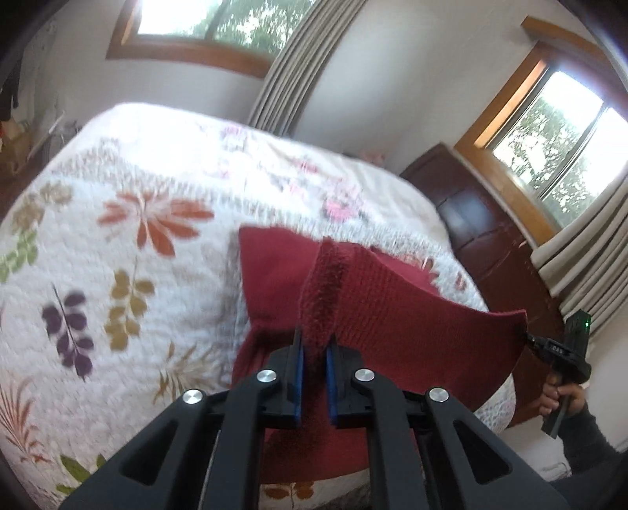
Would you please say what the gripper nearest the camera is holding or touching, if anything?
It is holding a piece of red fabric.
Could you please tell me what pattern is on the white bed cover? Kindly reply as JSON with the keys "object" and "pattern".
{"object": "bed cover", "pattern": "leaves and flowers"}
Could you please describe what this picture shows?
Two black grippers hold up a red piece of fabric over a bed with a leaf-and-flower patterned cover, in a room with wood-framed windows and curtains.
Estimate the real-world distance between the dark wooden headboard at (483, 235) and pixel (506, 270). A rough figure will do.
0.25 m
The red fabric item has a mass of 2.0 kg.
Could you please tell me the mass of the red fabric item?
The red fabric item has a mass of 2.0 kg.
